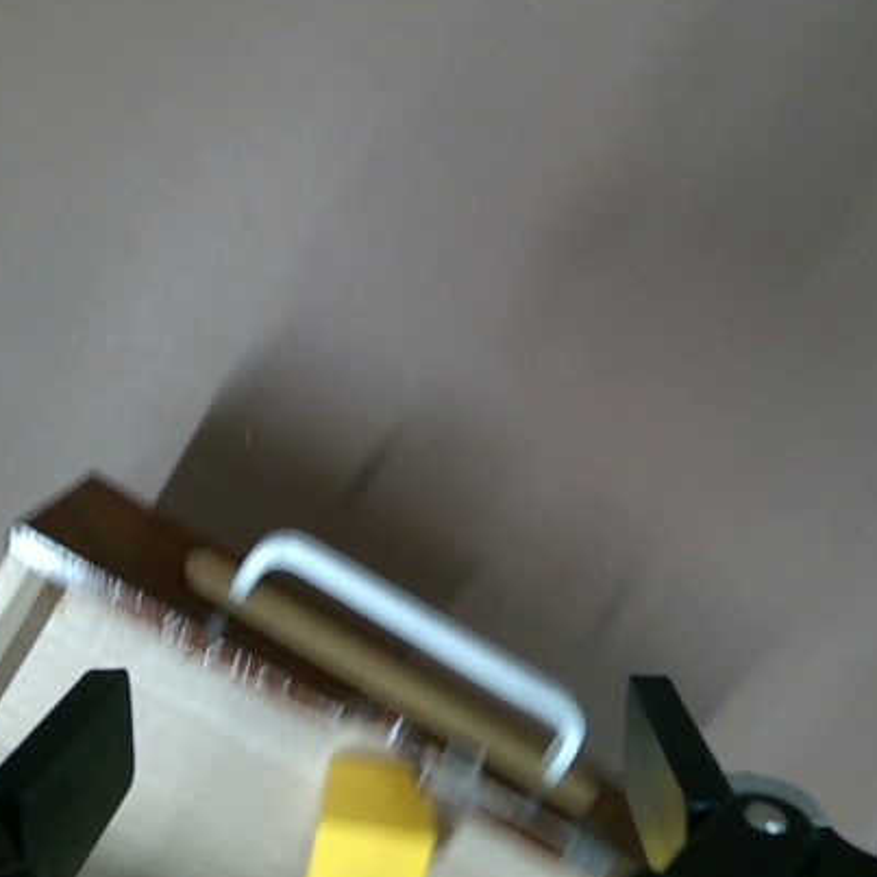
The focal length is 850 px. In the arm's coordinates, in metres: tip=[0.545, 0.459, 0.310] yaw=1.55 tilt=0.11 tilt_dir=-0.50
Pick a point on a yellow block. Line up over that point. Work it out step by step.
Yellow block: at (373, 841)
Going straight down, the gripper lands at: (445, 379)
Gap right in the image ~ -0.032 m
Gap up in the image ~ -0.197 m
Image right, in the arm's axes = (cos(yaw), sin(yaw)) = (cos(1.55), sin(1.55)) = (0.021, 1.000)
Image up, in the arm's axes = (-sin(yaw), cos(yaw)) = (-1.000, 0.021)
Move = gap right * image right + gap up * image up = -0.032 * (0.021, 1.000) + (-0.197) * (-1.000, 0.021) = (0.196, -0.036) m
Goal = tip + move = (0.545, 0.459) + (0.196, -0.036) = (0.741, 0.423) m
Length of the move = sqrt(0.196**2 + (-0.036)**2) = 0.199 m
Lined up before the move (within 0.02 m)? 0.199 >= 0.02, so no
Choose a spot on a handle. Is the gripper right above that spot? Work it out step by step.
Handle: at (429, 627)
Going straight down, the gripper lands at: (445, 379)
Gap right in the image ~ -0.003 m
Gap up in the image ~ -0.082 m
Image right, in the arm's axes = (cos(yaw), sin(yaw)) = (cos(1.55), sin(1.55)) = (0.021, 1.000)
Image up, in the arm's axes = (-sin(yaw), cos(yaw)) = (-1.000, 0.021)
Move = gap right * image right + gap up * image up = -0.003 * (0.021, 1.000) + (-0.082) * (-1.000, 0.021) = (0.082, -0.005) m
Goal = tip + move = (0.545, 0.459) + (0.082, -0.005) = (0.627, 0.454) m
Length of the move = sqrt(0.082**2 + (-0.005)**2) = 0.082 m
Lined up (within 0.02 m)? 0.082 >= 0.02, so no
